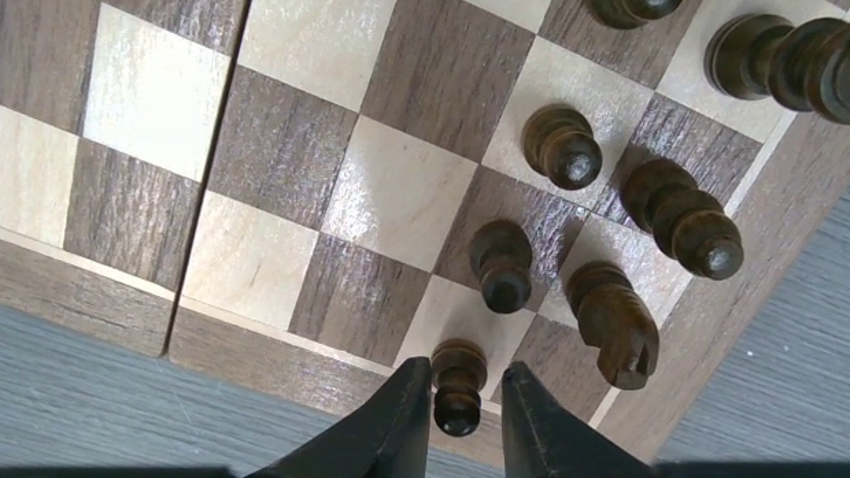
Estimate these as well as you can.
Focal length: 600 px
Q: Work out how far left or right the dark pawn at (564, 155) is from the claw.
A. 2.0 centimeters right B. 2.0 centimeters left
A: A
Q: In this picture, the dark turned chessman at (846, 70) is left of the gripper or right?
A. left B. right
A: B
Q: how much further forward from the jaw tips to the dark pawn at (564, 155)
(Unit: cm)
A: 1.2 centimeters
